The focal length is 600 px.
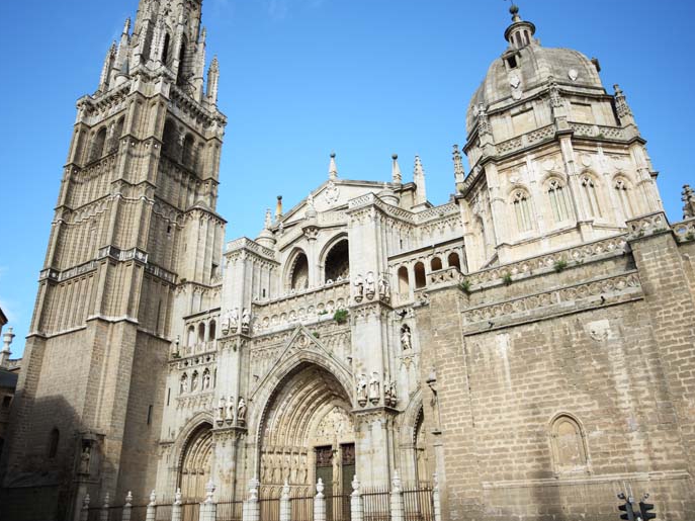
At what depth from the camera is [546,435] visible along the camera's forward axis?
12943mm

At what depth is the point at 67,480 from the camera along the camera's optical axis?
26283 millimetres

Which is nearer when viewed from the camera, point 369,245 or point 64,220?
point 369,245

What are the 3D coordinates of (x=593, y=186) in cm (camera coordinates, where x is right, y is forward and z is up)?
(799, 2003, 243)

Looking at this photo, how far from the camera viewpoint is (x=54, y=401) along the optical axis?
94.9ft

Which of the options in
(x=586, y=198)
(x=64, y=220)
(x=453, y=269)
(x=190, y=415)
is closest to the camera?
(x=453, y=269)

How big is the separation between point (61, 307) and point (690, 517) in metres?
30.1

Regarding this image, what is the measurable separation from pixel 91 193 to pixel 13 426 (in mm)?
13641

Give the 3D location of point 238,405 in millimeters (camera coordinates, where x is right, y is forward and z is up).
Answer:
(-4782, 26355, -6280)

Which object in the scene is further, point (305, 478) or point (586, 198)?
point (305, 478)

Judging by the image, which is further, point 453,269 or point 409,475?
point 409,475

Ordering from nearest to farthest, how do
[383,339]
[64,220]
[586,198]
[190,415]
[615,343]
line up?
[615,343], [586,198], [383,339], [190,415], [64,220]

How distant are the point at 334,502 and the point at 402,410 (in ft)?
17.2

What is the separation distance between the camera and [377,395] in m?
22.7

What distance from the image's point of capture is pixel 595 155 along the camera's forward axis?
20525 mm

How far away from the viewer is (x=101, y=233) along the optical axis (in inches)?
1283

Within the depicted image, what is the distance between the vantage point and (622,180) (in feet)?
66.6

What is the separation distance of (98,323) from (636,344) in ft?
80.4

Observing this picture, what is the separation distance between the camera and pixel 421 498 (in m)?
20.5

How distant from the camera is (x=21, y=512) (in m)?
27.0

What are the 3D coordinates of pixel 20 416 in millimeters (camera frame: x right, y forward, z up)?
(-16201, 29457, -7710)

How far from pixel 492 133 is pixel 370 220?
6803mm

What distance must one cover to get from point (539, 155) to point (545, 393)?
33.4ft
